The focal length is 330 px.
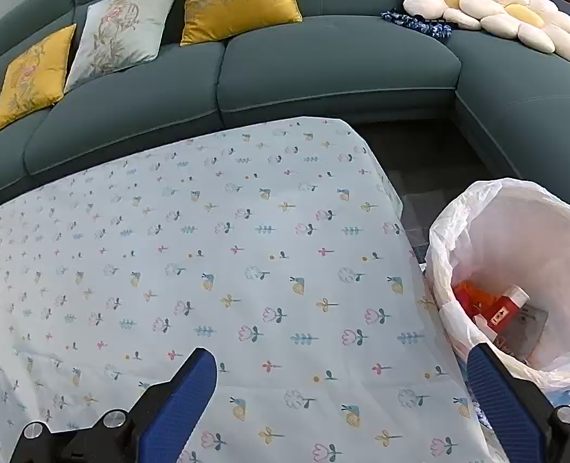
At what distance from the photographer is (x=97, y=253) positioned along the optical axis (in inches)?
16.13

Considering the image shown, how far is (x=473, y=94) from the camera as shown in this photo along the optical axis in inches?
29.97

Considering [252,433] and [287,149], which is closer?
[252,433]

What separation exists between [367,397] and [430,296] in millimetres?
121

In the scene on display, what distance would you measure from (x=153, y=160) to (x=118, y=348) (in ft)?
1.043

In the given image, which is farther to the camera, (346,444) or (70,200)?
(70,200)

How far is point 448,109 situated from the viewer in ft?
2.963

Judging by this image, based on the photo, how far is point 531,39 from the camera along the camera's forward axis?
810mm

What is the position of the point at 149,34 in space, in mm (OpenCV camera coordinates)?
(-509, -697, 969)

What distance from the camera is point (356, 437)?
0.771 ft

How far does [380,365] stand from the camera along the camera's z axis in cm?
27.3

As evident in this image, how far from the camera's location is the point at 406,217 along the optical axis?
0.956m

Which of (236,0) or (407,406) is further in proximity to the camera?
(236,0)

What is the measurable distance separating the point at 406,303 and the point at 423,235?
26.14 inches

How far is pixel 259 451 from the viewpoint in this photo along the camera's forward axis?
239 mm

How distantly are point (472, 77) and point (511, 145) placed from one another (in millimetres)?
288

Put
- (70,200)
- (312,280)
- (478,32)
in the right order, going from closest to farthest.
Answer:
(312,280) → (70,200) → (478,32)

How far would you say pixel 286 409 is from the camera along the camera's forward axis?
260mm

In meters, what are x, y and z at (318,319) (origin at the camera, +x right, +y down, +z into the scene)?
(0.031, 0.084, 0.311)

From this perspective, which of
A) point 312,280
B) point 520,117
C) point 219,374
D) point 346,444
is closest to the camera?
point 346,444

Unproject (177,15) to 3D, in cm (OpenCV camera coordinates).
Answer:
(-45.5, -84.4, 106.3)

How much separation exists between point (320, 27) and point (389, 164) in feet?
1.755

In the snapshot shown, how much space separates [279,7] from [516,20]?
910 mm
